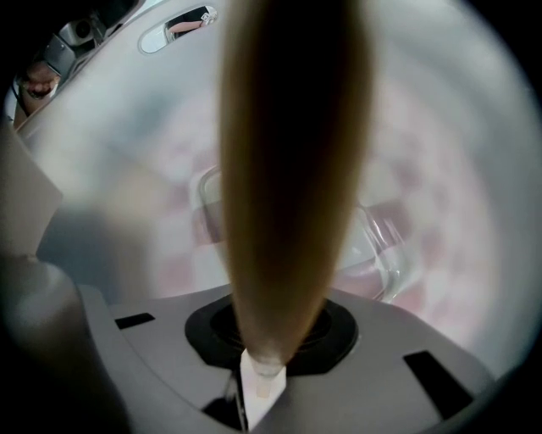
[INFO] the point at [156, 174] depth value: 23.1cm
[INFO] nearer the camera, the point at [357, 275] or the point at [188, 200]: the point at [357, 275]
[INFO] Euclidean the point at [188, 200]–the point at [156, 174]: 14.6cm
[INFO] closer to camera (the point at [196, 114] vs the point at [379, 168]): the point at [379, 168]
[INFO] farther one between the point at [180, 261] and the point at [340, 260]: the point at [180, 261]
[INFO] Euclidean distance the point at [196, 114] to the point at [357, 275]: 48.9cm
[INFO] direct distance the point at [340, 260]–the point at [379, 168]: 16.3cm
